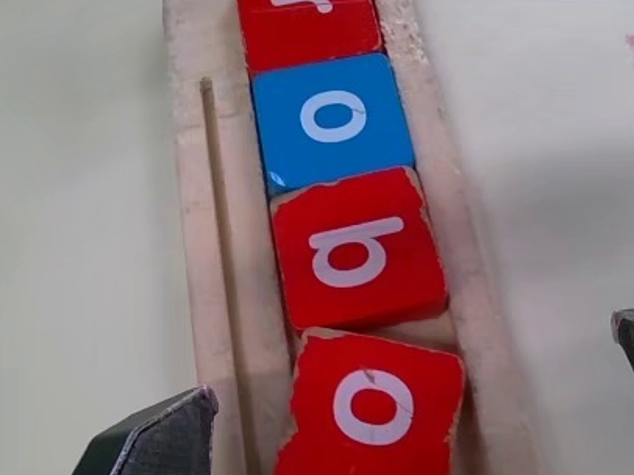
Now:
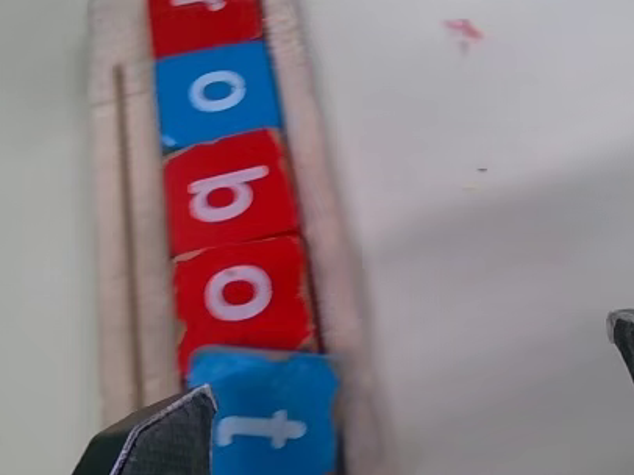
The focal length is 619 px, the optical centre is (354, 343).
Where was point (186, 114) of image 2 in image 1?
[296, 145]
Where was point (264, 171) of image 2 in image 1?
[400, 223]
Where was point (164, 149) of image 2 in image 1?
[271, 188]
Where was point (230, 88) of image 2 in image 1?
[348, 112]
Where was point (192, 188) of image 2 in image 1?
[311, 242]
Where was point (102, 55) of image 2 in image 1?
[184, 65]
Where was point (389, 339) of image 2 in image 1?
[557, 438]
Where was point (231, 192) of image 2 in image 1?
[360, 250]
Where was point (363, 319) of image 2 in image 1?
[523, 411]
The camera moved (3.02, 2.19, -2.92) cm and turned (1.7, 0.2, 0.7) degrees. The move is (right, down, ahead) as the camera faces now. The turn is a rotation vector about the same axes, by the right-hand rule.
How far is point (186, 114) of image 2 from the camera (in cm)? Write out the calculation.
In image 1: (296, 145)
Lens distortion: small
With the camera's turn undone = (296, 145) rotated by (-1.7, -0.2, -0.7) degrees = (292, 166)
Parallax in x = 292 − 186 = 106 px
Pixels from centre = 292 − 354 = -62 px
Depth = (focal length × move right − pixels from centre × move ahead) / parallax = (619 × 3.02 − (-62) × (-2.92)) / 106 = (1869.38 − 181.04) / 106 = 1688.34 / 106 = 15.9 cm
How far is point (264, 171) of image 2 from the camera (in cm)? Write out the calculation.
In image 1: (400, 223)
Lens distortion: small
With the camera's turn undone = (400, 223) rotated by (-1.7, -0.2, -0.7) degrees = (396, 241)
Parallax in x = 396 − 264 = 132 px
Pixels from centre = 396 − 354 = 42 px
Depth = (focal length × move right − pixels from centre × move ahead) / parallax = (619 × 3.02 − 42 × (-2.92)) / 132 = (1869.38 − (-122.64)) / 132 = 1992.02 / 132 = 15.1 cm
